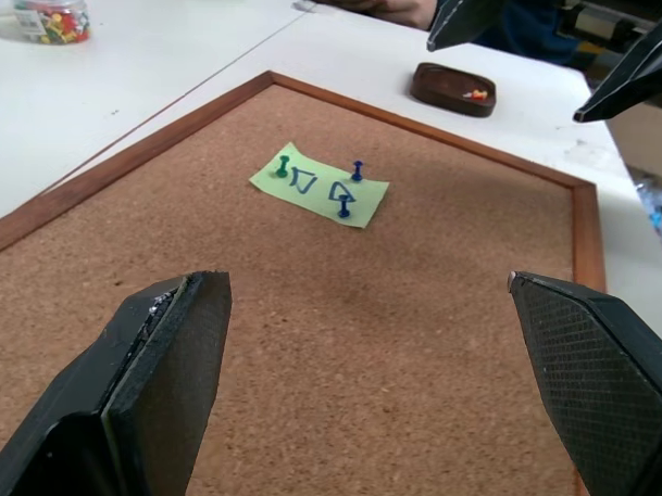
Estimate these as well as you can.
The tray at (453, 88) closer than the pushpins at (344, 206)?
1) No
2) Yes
1
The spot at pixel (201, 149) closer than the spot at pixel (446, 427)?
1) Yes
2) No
2
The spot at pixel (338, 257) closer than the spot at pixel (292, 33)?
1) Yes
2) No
1
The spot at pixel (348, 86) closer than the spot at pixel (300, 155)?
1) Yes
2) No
2
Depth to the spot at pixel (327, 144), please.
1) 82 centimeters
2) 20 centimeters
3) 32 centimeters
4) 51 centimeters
3
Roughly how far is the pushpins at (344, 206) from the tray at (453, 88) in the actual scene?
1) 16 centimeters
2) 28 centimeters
2
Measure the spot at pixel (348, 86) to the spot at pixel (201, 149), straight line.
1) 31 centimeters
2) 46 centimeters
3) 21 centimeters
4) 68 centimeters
3
